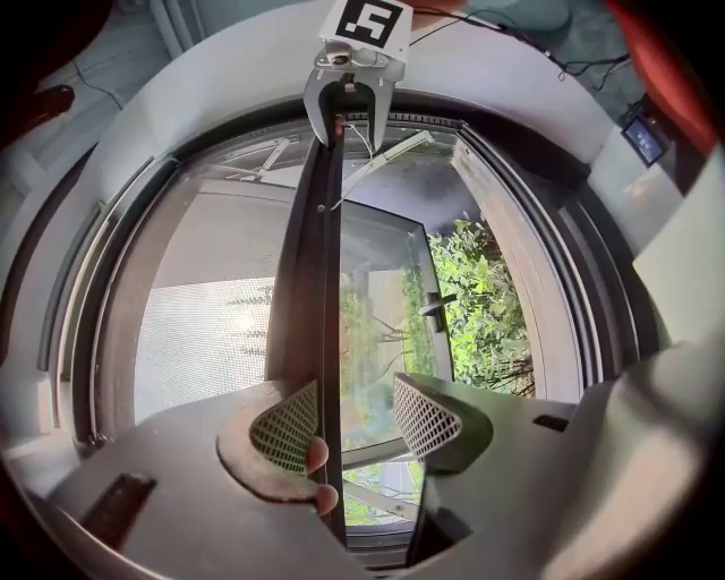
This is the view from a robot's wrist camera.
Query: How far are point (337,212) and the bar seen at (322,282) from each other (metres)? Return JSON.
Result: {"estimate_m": 0.067}
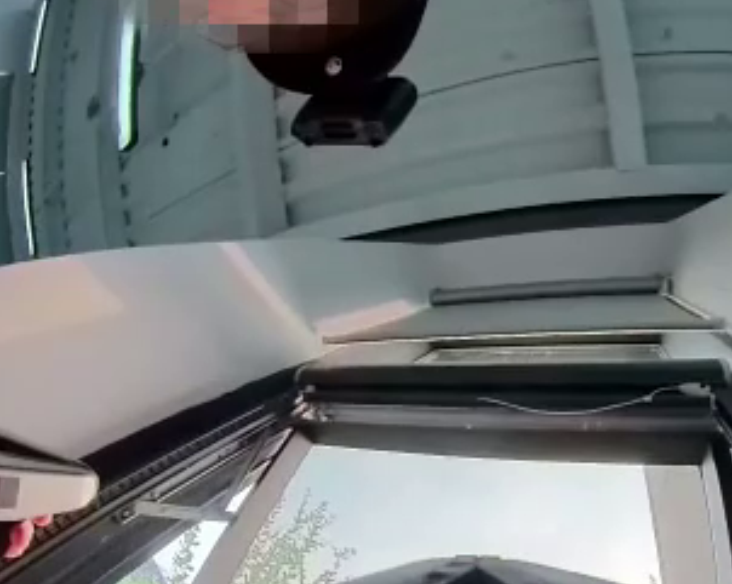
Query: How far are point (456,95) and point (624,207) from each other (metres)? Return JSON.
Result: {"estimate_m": 0.864}
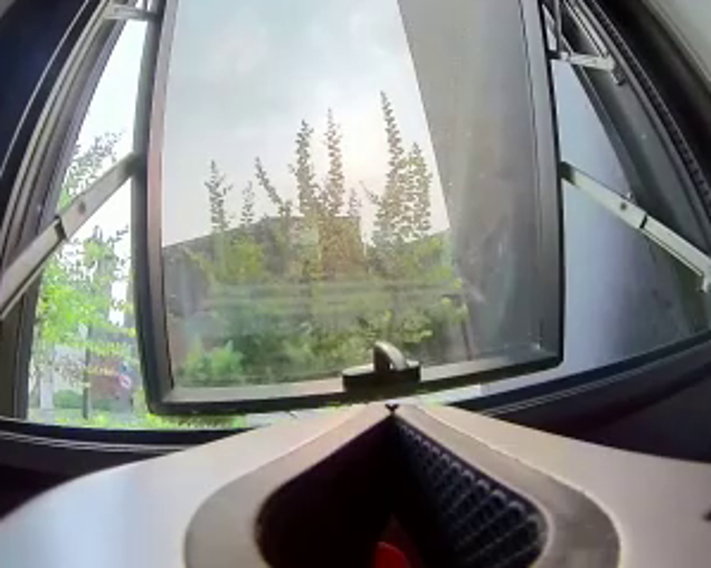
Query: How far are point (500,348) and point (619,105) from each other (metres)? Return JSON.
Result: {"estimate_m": 0.453}
